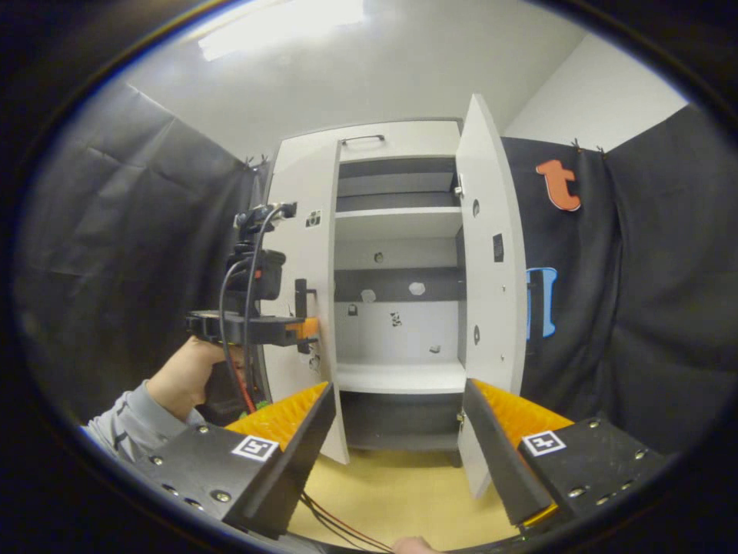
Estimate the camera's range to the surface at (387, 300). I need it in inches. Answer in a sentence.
The depth of the surface at (387, 300) is 25.9 in.
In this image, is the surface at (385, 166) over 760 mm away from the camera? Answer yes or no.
No
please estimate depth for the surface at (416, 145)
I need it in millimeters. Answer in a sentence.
The surface at (416, 145) is at a depth of 415 mm.
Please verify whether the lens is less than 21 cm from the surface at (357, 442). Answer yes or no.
No
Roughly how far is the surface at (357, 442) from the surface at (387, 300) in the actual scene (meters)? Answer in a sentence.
The surface at (357, 442) and the surface at (387, 300) sit about 0.446 m from each other.
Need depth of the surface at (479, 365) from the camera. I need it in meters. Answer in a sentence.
The camera is separated from the surface at (479, 365) by 0.300 m.
